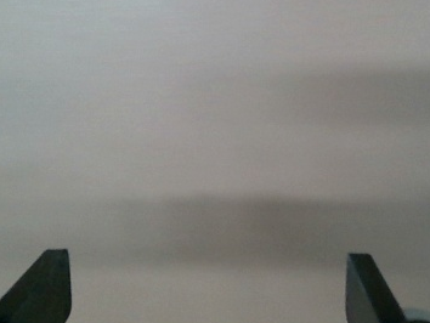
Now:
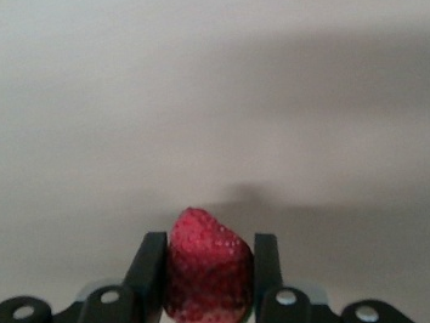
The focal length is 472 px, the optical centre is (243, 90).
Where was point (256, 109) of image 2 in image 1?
[156, 228]
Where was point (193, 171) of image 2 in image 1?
[109, 267]
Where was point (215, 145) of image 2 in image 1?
[126, 250]
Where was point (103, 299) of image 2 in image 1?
on the gripper
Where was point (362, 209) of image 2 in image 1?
[227, 305]
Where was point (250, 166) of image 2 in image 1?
[150, 268]
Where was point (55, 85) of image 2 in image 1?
[14, 197]
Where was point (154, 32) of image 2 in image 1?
[88, 168]
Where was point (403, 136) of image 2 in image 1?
[257, 256]
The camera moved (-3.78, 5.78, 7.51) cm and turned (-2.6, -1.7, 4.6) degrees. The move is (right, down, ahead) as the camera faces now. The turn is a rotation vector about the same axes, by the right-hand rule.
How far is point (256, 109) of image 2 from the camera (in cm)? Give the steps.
In image 1: (156, 228)
Lens distortion: small
Corrected for the turn = (156, 228) rotated by (2.6, 1.7, -4.6) degrees = (182, 210)
Disparity in y = 210 - 109 = 101 px
Pixels from centre = 210 - 90 = 120 px
Depth = (focal length * move down - pixels from centre * move ahead) / disparity = (472 * 5.78 - 120 * 7.51) / 101 = (2728.16 - 901.2) / 101 = 1826.96 / 101 = 18.1 cm
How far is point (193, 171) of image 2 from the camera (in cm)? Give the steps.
In image 1: (109, 267)
Lens distortion: small
Corrected for the turn = (109, 267) rotated by (2.6, 1.7, -4.6) degrees = (139, 251)
Disparity in y = 251 - 171 = 80 px
Pixels from centre = 251 - 90 = 161 px
Depth = (focal length * move down - pixels from centre * move ahead) / disparity = (472 * 5.78 - 161 * 7.51) / 80 = (2728.16 - 1209.11) / 80 = 1519.05 / 80 = 19.0 cm
